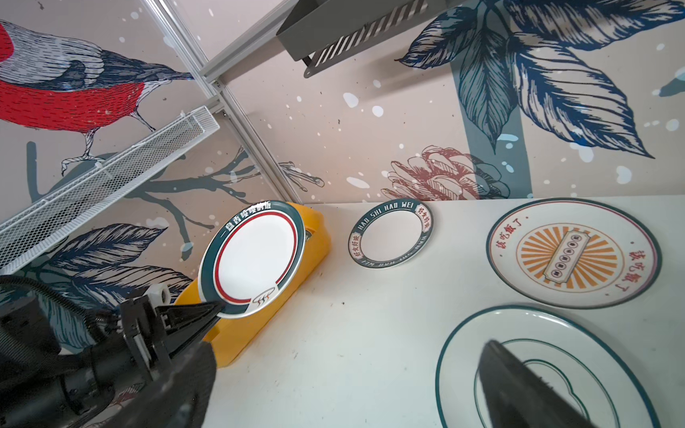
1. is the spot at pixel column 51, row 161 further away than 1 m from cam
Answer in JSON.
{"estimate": false}
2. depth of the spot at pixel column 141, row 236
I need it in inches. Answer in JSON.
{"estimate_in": 23.4}
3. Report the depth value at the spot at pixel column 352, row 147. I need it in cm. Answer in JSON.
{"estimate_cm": 61.8}
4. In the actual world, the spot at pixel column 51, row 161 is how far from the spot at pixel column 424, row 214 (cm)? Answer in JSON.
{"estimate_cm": 69.9}
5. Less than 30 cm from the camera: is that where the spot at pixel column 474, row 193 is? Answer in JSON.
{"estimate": false}
